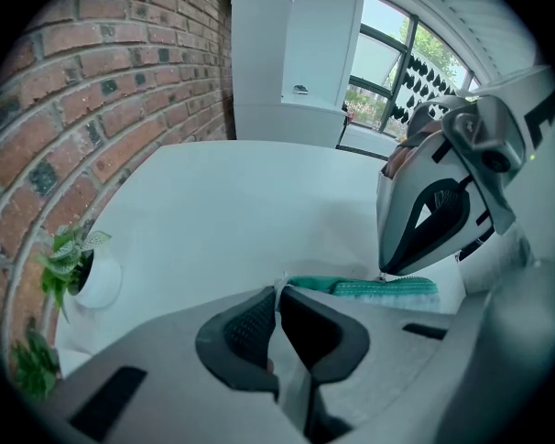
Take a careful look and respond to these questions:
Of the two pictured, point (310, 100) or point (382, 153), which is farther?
point (382, 153)

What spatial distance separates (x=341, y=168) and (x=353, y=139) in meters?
2.13

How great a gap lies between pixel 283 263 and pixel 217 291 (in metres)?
0.06

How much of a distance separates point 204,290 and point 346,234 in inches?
6.12

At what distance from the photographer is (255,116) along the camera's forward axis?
24.64 inches

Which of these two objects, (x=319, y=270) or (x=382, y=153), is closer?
(x=319, y=270)

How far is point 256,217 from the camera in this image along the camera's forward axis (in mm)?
156

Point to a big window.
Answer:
(393,70)

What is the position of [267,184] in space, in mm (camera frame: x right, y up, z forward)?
(-13, 53, 190)

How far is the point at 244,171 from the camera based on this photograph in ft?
0.68

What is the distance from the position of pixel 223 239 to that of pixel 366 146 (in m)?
2.46

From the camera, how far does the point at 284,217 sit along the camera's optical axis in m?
0.16

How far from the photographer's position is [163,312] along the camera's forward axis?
0.284 feet

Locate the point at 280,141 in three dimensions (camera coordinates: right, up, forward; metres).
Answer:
(0.019, 0.463, 0.729)

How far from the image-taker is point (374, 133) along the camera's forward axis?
5.487 feet

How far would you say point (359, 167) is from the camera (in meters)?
0.25

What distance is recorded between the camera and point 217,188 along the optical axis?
0.18m

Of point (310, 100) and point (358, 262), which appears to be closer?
point (358, 262)
